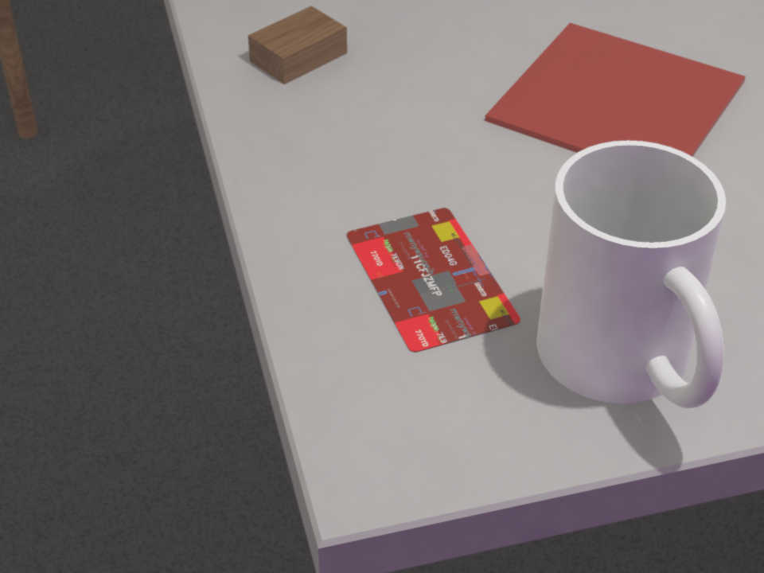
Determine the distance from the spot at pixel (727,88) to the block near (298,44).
~24 cm
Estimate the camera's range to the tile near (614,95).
~71 cm
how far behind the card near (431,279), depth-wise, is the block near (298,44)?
~11 cm
